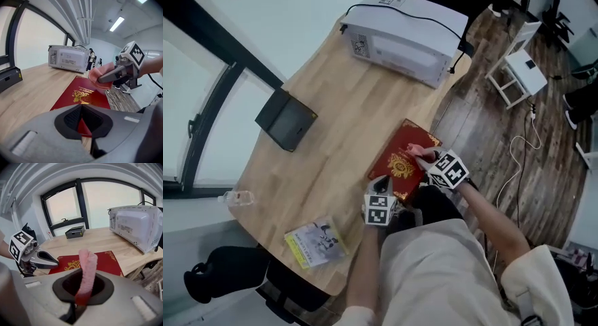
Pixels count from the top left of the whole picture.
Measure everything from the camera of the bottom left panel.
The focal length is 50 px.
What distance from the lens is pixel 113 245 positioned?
296 millimetres

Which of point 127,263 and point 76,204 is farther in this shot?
point 76,204

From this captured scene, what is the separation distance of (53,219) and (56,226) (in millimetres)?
210

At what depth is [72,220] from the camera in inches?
39.61

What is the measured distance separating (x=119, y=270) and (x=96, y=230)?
1.950 feet

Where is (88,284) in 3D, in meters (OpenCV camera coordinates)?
(0.010, 0.066, 0.066)

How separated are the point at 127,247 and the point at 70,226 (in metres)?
1.125

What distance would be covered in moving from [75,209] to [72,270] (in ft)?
3.870

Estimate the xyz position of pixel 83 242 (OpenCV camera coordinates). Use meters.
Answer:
(0.021, -0.018, 0.427)

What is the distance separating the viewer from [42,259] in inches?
5.57

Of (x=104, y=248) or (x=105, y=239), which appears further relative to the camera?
(x=105, y=239)

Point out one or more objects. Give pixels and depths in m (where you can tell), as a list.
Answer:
- cloth (87,268)
- book (109,261): 0.159 m

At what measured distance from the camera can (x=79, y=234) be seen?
1.763 ft

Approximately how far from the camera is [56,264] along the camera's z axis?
0.537 feet

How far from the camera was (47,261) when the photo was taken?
0.493 ft

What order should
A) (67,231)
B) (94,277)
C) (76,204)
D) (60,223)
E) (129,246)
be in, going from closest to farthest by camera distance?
(94,277) < (129,246) < (67,231) < (76,204) < (60,223)

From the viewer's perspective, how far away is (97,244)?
13.57 inches

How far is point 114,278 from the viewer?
5.5 cm
